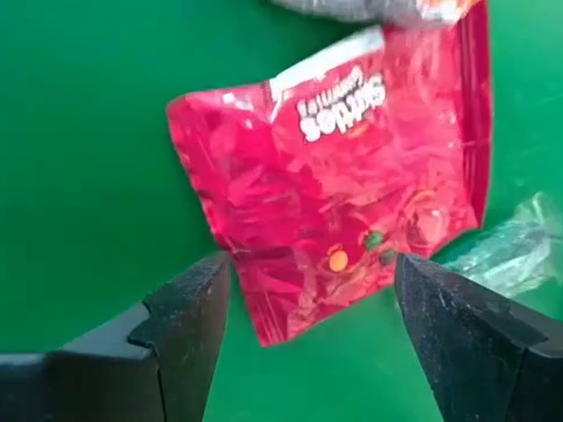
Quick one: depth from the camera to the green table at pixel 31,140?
About 94 mm from the camera.
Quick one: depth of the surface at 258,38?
About 106 mm from the camera.
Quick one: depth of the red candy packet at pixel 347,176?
About 108 mm from the camera.
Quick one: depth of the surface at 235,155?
About 100 mm from the camera.
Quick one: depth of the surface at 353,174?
About 109 mm from the camera.
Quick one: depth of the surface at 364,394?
About 146 mm from the camera.
